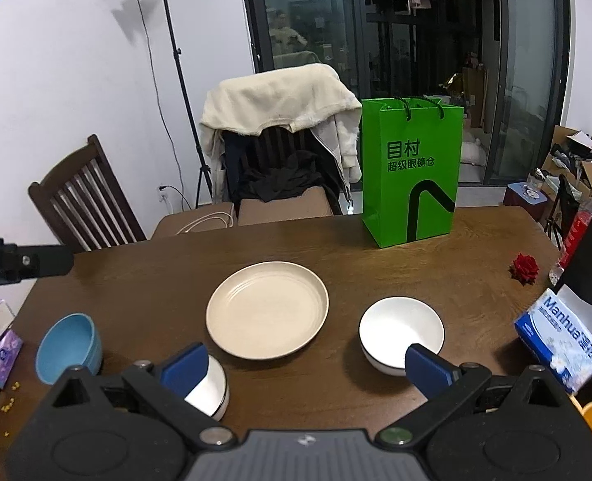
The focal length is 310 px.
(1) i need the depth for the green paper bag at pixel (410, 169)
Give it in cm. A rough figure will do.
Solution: I'd estimate 50 centimeters.
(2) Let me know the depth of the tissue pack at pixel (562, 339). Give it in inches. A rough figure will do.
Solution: 11 inches from the camera.
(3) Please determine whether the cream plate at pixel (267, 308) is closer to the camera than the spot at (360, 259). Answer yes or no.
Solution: yes
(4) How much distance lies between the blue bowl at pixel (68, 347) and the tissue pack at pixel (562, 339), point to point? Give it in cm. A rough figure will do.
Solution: About 80 centimeters.
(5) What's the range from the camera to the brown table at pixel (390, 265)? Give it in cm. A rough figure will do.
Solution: The camera is 54 centimeters from the brown table at pixel (390, 265).
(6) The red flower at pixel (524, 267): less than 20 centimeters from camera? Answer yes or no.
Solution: no
